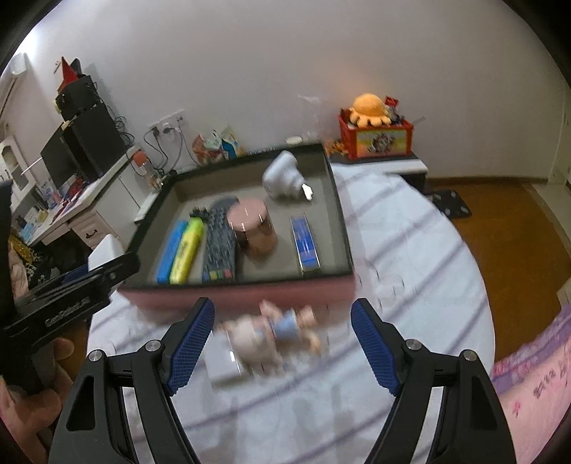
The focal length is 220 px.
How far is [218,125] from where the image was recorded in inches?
39.71

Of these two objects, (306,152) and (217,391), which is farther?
(306,152)

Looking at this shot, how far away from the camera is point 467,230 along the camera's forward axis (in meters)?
0.976

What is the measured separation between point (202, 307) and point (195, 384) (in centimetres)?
14.0

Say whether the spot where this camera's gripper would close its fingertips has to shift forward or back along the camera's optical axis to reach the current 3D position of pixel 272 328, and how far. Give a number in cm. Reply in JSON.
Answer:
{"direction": "forward", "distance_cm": 4.5}

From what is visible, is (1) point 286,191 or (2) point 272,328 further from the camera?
(1) point 286,191

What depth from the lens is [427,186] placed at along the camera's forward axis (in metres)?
0.886

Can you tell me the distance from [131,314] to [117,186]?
3.216 feet

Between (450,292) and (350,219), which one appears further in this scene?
(350,219)

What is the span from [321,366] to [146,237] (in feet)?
0.971

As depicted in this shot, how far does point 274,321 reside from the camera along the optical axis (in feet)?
0.578

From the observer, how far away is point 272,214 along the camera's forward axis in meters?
0.307

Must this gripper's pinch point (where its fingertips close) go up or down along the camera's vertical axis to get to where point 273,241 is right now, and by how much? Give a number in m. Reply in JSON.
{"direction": "up", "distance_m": 0.040}

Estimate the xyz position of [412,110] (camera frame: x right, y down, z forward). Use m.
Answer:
(0.713, -0.732, 0.882)

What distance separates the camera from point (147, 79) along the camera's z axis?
751mm

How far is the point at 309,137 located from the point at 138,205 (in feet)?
3.253

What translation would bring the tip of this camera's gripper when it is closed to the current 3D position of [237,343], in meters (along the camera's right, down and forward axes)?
(-0.038, 0.046, 0.040)

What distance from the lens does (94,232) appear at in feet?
2.673

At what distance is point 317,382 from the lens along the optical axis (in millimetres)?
160

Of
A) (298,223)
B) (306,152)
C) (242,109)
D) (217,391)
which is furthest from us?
(242,109)

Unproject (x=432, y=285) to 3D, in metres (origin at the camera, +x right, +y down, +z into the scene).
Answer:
(0.156, 0.042, 0.186)

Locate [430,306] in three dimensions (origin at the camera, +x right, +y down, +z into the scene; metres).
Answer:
(0.145, 0.060, 0.174)

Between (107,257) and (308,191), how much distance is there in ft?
0.853

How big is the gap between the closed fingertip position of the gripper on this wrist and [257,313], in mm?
97

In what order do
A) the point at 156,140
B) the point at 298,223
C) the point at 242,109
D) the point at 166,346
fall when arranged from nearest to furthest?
the point at 166,346
the point at 298,223
the point at 242,109
the point at 156,140

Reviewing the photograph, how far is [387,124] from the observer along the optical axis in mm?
787

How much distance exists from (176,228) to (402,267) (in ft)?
1.020
